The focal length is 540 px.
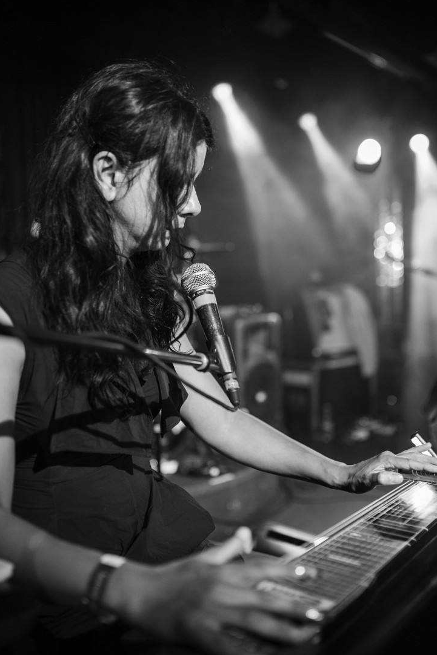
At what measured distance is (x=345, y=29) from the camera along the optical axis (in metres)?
5.03

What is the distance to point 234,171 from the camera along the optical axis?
26.9ft

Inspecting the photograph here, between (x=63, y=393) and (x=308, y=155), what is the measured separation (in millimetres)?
8082

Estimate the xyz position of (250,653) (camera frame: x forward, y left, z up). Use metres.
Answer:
(0.77, -0.05, -0.47)

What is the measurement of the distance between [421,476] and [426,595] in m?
0.65

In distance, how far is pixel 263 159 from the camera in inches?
333

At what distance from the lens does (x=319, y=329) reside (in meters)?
7.40

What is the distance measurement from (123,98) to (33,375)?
753mm

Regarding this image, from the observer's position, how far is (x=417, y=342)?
801cm

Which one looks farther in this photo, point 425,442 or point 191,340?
point 191,340

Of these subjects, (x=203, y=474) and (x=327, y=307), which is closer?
(x=203, y=474)

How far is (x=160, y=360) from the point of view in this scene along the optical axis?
47.9 inches

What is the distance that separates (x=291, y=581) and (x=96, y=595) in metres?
0.34

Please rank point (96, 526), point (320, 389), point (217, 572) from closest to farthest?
1. point (217, 572)
2. point (96, 526)
3. point (320, 389)

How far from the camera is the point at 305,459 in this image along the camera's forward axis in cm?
170

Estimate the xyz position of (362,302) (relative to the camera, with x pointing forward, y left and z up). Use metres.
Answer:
(7.70, -2.06, 0.35)

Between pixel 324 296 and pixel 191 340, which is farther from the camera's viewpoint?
pixel 324 296

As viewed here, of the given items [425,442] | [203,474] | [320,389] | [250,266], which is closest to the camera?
[425,442]

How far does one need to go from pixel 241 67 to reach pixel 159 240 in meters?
5.95

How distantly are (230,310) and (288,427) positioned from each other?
96.2 inches

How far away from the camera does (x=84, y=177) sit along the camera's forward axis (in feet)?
4.74

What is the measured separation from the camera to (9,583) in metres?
0.96

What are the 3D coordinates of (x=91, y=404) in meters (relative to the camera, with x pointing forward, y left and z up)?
(1.39, 0.33, -0.20)
